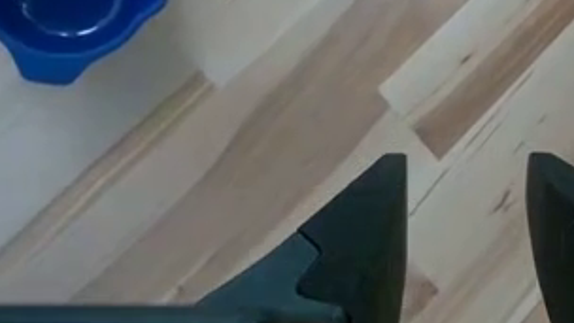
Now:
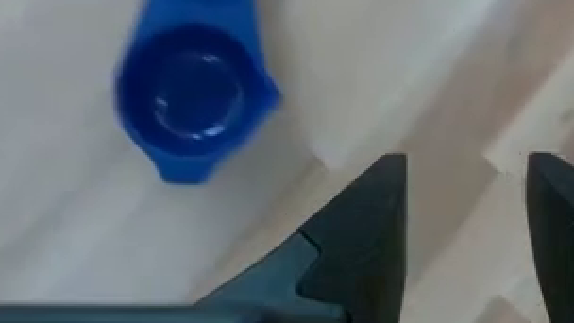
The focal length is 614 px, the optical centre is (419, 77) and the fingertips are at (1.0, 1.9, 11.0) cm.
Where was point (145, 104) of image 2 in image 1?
out of view
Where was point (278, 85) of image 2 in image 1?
out of view
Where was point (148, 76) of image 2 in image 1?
out of view
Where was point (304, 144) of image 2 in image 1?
[186, 56]
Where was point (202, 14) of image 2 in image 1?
out of view
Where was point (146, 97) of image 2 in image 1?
out of view
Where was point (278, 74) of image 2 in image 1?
out of view
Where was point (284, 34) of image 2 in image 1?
out of view
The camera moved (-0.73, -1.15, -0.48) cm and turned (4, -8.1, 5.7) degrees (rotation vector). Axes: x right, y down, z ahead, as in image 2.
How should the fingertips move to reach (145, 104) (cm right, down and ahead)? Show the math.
Match in image 1: out of view, so can't triangulate
Depth by eye ≈ 22.9 cm
Right of the camera = (x − centre x) × depth ÷ focal length = (145 − 419) × 22.9 ÷ 614 = -10.2 cm
Down from the camera = (y − centre y) × depth ÷ focal length = (104 − 77) × 22.9 ÷ 614 = 1.0 cm
From the fingertips = (right, down, depth) − fingertips = (-10.2, 1.0, 22.9) − (1.0, 1.9, 11.0) = (-11.2, -0.9, 11.9) cm
If I closed now, would that point be between the fingertips? no
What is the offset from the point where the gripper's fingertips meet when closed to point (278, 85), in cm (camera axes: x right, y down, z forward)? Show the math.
Match in image 1: out of view, so can't triangulate
Depth by eye ≈ 23.3 cm
Right of the camera = (x − centre x) × depth ÷ focal length = (278 − 419) × 23.3 ÷ 614 = -5.4 cm
Down from the camera = (y − centre y) × depth ÷ focal length = (85 − 77) × 23.3 ÷ 614 = 0.3 cm
From the fingertips = (right, down, depth) − fingertips = (-5.4, 0.3, 23.3) − (1.0, 1.9, 11.0) = (-6.4, -1.6, 12.3) cm
If I closed now, would that point be between the fingertips? no
